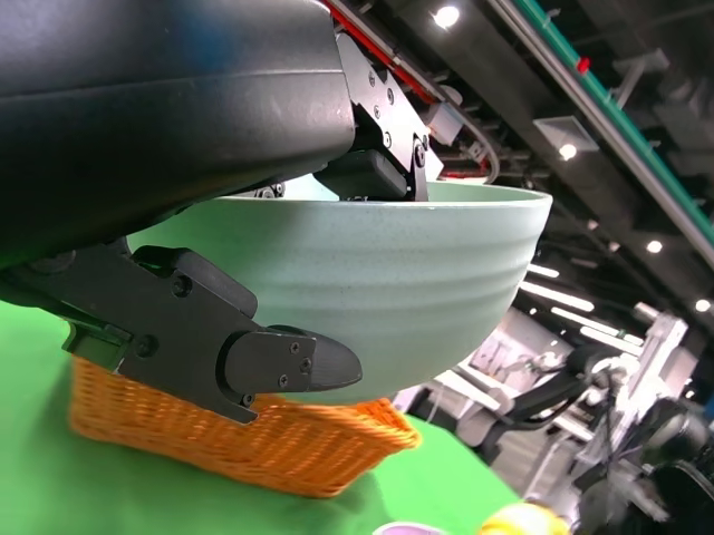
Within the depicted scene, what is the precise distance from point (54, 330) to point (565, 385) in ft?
6.496

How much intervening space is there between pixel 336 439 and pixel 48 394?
0.212 meters

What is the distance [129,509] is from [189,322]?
22.6 cm

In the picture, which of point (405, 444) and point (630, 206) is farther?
point (630, 206)

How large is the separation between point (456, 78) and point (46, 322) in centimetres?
465.9

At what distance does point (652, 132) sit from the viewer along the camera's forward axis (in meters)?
3.641

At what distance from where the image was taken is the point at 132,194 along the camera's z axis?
7.0cm

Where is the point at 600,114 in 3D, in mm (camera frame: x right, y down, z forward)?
(1894, -1241, 3458)

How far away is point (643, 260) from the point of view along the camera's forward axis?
17.426 ft

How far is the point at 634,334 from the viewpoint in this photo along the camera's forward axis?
553.8 centimetres

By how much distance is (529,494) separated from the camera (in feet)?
9.558

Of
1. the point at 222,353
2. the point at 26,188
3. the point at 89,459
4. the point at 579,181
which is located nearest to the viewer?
the point at 26,188

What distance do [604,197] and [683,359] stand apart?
2.450m

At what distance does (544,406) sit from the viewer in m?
1.854

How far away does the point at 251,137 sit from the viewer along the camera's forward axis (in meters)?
0.081

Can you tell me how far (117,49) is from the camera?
65mm

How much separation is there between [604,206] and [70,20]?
218.25 inches

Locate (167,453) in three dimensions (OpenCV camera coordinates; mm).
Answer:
(-142, 133, 311)

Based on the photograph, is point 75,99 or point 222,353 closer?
point 75,99

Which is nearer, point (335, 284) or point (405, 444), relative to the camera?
point (335, 284)

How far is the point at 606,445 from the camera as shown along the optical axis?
2.315m

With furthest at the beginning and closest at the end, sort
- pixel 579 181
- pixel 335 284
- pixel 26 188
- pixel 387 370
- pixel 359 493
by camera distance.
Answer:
pixel 579 181, pixel 359 493, pixel 387 370, pixel 335 284, pixel 26 188

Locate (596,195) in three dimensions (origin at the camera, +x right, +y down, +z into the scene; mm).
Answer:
(2542, -805, 4747)
